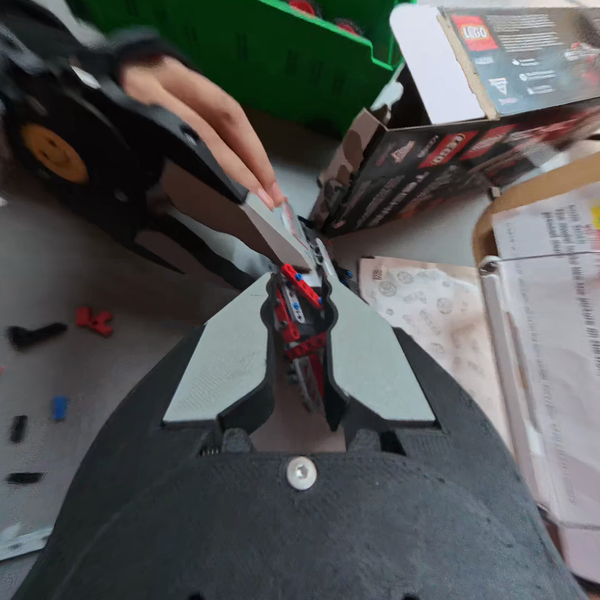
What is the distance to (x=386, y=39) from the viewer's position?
0.27 metres

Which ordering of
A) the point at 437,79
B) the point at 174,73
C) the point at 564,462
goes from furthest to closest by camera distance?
the point at 564,462, the point at 437,79, the point at 174,73

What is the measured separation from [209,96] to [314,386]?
0.574 ft

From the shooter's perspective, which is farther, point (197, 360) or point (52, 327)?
point (52, 327)

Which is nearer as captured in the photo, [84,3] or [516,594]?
[516,594]

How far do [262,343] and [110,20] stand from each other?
0.33 m

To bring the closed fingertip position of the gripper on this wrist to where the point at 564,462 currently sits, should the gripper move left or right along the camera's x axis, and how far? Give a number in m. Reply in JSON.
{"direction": "right", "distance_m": 0.197}

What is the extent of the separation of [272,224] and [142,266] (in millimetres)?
147

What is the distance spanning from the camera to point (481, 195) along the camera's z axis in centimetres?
34.9

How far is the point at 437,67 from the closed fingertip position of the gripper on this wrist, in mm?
159

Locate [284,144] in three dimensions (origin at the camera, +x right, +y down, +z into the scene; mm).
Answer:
(-17, -179, 290)

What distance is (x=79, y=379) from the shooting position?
0.20 metres

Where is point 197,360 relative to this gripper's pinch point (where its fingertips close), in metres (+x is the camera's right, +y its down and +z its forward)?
(-0.032, 0.033, -0.073)

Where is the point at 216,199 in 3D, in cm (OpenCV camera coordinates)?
(-4.4, -5.3, 13.3)

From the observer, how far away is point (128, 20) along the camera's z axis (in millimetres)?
220

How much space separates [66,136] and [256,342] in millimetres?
131

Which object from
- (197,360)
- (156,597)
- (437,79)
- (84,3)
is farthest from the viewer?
(84,3)

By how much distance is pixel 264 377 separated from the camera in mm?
74

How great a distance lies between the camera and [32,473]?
0.17 m

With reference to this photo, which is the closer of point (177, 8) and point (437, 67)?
point (437, 67)

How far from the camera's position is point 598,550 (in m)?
0.17

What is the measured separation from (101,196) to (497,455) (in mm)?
197

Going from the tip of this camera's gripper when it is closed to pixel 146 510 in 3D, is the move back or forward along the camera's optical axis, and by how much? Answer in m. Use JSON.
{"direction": "back", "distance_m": 0.108}

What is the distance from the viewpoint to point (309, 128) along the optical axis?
0.30 metres

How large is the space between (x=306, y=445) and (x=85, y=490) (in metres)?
0.20

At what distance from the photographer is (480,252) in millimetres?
244

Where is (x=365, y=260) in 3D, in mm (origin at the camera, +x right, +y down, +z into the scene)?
(72, -44, 277)
